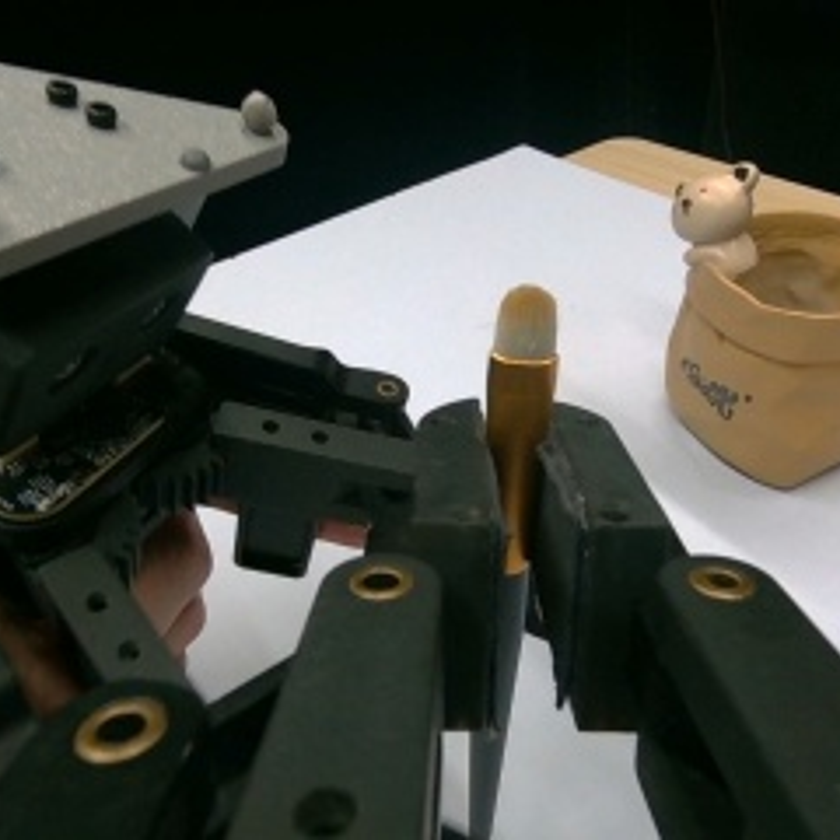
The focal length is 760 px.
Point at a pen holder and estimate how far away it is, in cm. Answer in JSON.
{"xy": [796, 327], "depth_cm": 23.5}
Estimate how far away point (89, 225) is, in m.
0.097
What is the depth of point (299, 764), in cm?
5.2
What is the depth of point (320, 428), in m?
0.158
